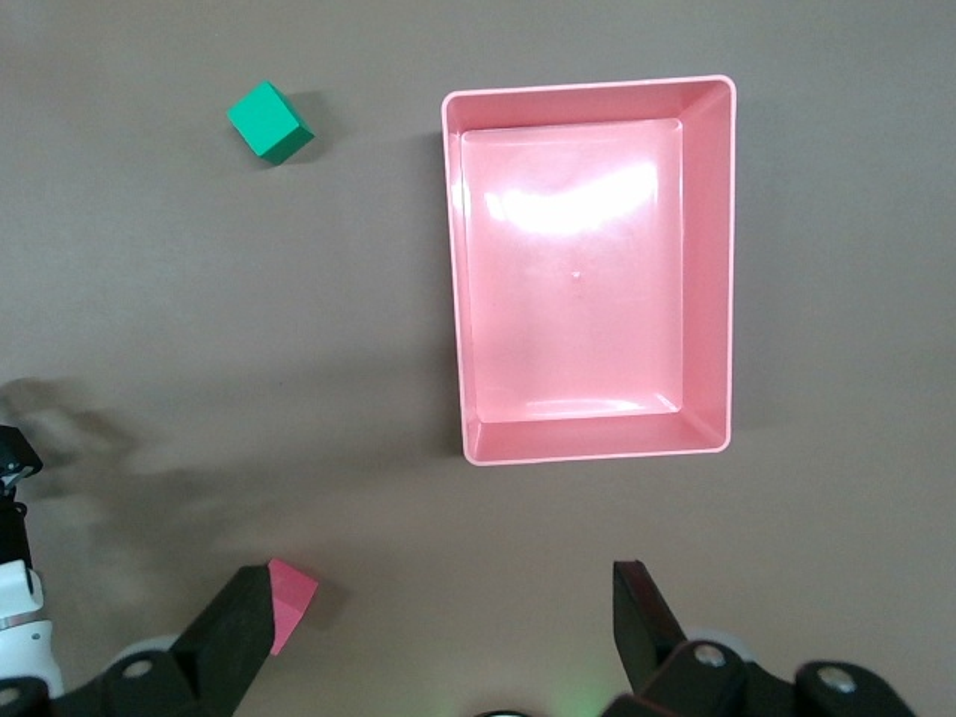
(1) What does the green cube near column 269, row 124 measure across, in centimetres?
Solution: about 5.4 cm
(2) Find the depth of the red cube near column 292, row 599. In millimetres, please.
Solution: about 613 mm
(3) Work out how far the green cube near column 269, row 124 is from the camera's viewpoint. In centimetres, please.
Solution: about 52.2 cm
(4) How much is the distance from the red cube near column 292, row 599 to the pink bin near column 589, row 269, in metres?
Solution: about 0.468 m
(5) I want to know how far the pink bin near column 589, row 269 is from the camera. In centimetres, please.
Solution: about 59.0 cm
